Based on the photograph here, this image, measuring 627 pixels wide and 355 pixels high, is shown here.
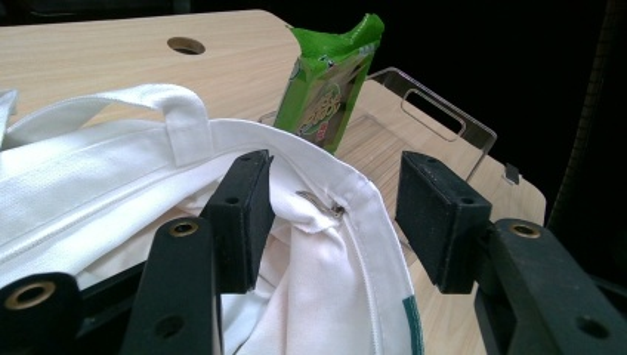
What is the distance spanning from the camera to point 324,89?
0.786ft

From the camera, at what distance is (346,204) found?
0.207 meters

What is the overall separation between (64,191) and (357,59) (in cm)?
21.2

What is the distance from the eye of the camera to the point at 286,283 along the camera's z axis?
20.8cm

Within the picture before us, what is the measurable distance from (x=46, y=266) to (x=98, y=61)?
28.7 centimetres

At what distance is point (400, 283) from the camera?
6.61 inches

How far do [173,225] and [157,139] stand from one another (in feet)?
0.410

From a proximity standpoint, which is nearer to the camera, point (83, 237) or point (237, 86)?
point (83, 237)

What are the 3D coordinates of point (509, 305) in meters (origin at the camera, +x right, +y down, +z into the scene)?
(0.045, 0.029, 0.073)

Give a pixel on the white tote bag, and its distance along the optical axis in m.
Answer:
[111, 185], 0.175 m

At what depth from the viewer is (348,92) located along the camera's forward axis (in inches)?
11.40

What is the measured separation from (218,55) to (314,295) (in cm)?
37.3

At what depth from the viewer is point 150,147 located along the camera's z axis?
18.2 cm

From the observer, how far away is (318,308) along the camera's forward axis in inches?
7.83

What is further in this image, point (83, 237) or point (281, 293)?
point (281, 293)

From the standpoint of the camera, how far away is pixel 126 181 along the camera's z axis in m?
0.179

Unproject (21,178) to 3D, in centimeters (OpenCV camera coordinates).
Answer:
(-13.5, 0.0, 14.7)

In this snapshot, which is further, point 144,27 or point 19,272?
point 144,27
